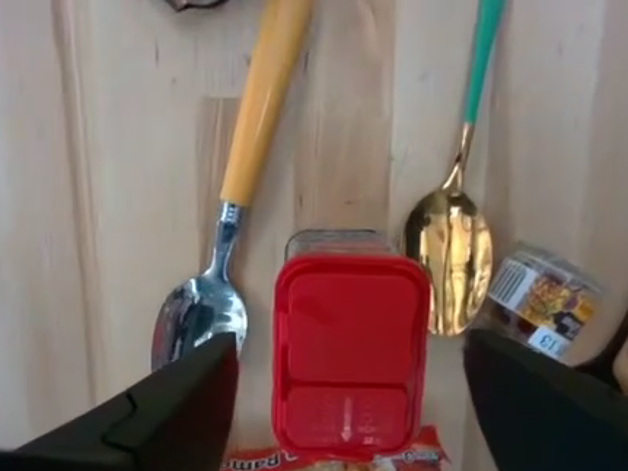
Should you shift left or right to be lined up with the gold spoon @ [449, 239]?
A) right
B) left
A) right
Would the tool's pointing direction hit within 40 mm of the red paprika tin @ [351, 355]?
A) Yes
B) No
A) Yes
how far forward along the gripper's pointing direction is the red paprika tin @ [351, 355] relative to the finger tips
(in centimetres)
2.9 cm
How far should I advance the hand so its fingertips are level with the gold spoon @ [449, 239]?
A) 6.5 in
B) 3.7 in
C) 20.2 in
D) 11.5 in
B) 3.7 in
